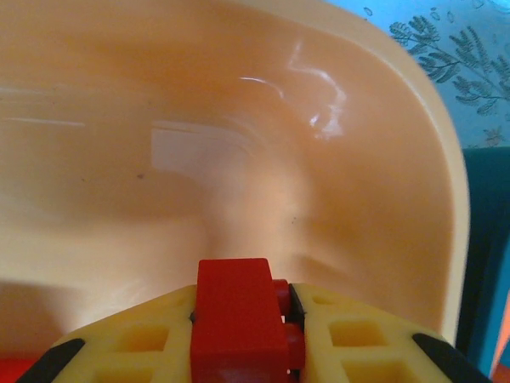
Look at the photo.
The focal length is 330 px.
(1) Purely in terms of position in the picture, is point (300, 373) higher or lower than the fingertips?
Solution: Point (300, 373) is lower in the picture.
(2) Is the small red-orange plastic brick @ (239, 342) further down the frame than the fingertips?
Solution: Yes.
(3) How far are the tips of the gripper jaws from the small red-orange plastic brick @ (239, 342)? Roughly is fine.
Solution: 3 centimeters away.
